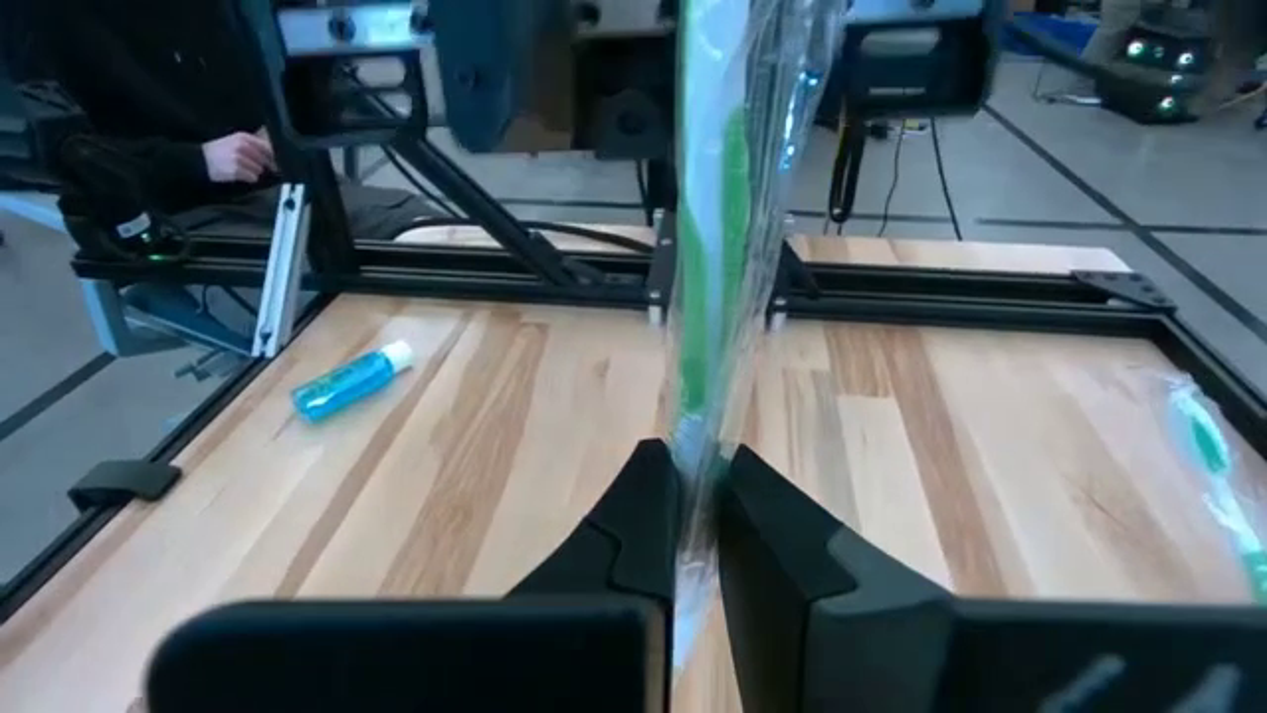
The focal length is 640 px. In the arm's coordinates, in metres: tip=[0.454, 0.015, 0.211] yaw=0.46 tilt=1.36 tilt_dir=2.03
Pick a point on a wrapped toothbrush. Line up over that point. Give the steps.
Wrapped toothbrush: pixel (707, 236)
Spot straight below the gripper: (696, 467)
Gap right in the picture ≈ 0.000 m
Gap up in the picture ≈ 0.004 m
Picture right, in the arm's axes = (cos(yaw), sin(yaw)) = (cos(0.46), sin(0.46)) = (0.896, 0.444)
Picture up, in the arm's axes = (-sin(yaw), cos(yaw)) = (-0.444, 0.896)
Move = gap right * picture right + gap up * picture up = 0.000 * (0.896, 0.444) + 0.004 * (-0.444, 0.896) = (-0.002, 0.004) m
Goal = tip + move = (0.454, 0.015) + (-0.002, 0.004) = (0.452, 0.019) m
Distance to move = sqrt((-0.002)^2 + 0.004^2) = 0.004 m
Lined up already (within 0.02 m)? 0.004 < 0.02, so yes
